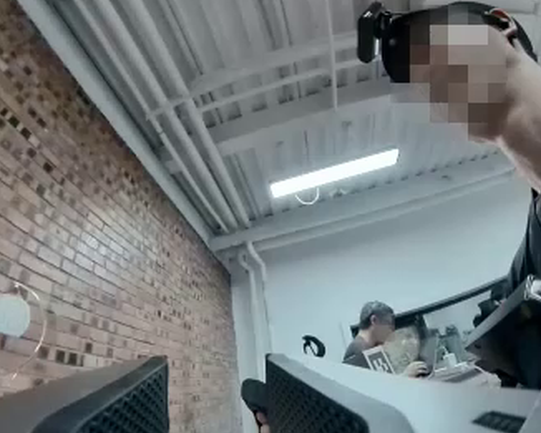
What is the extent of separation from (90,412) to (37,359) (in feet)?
3.176

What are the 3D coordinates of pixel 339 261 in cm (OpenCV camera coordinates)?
(96.6, 61.3, 348.8)

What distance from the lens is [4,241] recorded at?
53.9 cm

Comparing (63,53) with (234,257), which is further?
(234,257)

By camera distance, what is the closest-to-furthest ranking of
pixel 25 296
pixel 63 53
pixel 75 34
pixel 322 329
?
pixel 25 296, pixel 63 53, pixel 75 34, pixel 322 329

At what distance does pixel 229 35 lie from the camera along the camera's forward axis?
5.514 ft

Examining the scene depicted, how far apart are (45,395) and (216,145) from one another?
227.3cm

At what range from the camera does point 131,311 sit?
1.181m

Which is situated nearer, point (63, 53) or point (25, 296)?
point (25, 296)

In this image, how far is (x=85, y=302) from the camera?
856mm

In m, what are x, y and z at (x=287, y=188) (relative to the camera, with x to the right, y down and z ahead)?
(0.164, -0.262, 2.347)

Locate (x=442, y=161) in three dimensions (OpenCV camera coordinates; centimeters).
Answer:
(256.0, -81.2, 348.5)

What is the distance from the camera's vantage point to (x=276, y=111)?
2.247 m

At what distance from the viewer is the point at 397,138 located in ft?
9.838

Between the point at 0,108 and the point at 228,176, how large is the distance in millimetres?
1827

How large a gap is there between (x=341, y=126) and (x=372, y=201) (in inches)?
42.92

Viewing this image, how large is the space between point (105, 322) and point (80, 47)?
6.168 feet

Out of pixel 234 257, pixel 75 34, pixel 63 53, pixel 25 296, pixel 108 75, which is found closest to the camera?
pixel 25 296

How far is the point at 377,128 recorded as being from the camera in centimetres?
282.2

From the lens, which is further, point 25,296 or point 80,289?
point 80,289

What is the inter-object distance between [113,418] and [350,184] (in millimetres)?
3517

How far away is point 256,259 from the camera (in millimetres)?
3160

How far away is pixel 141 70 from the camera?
1.286 m
